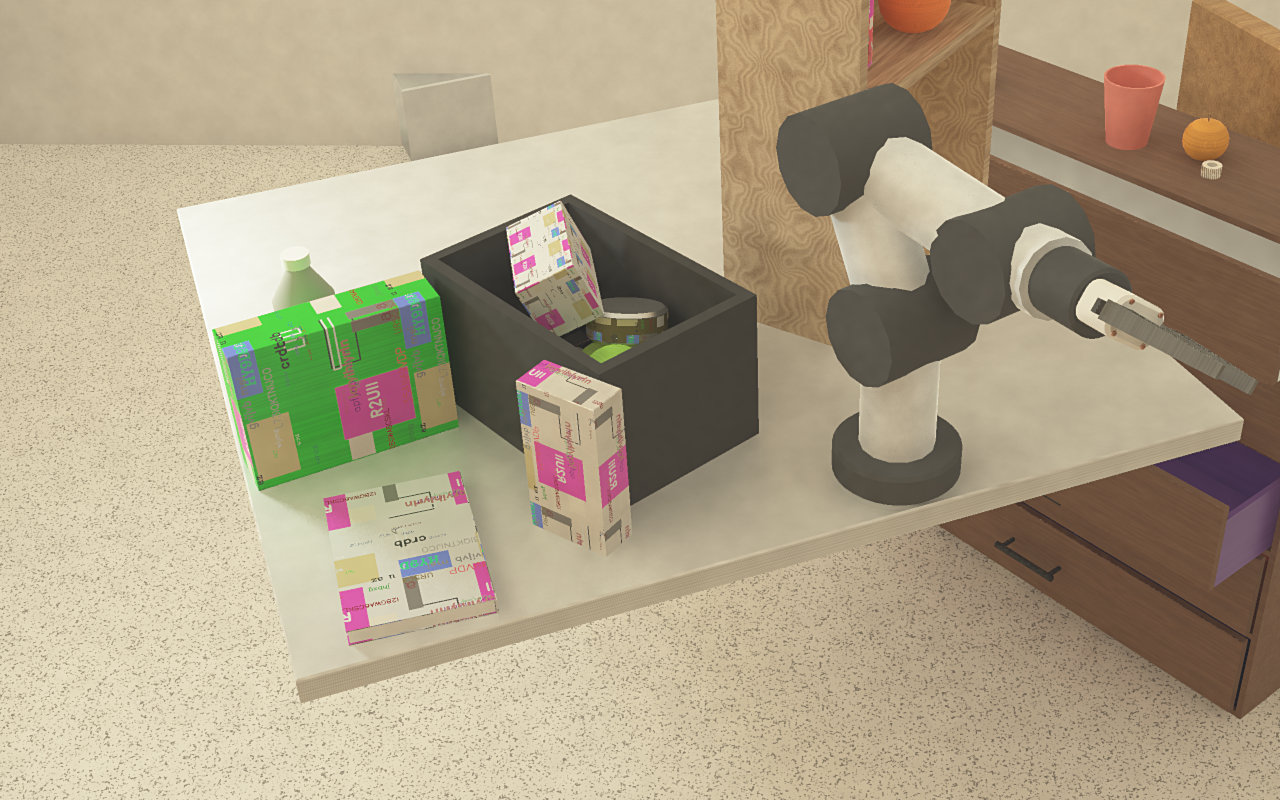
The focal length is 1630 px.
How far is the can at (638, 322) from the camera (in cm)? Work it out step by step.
True size ≈ 8.0 cm
Endpoints: (589, 322), (667, 322)
Size in pixels = 667 - 589 = 78 px
Depth = focal length × true size / size in pixels = 1630 × 8.0 / 78 = 167.2 cm
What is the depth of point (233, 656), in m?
2.678
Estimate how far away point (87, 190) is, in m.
4.096
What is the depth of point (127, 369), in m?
3.407
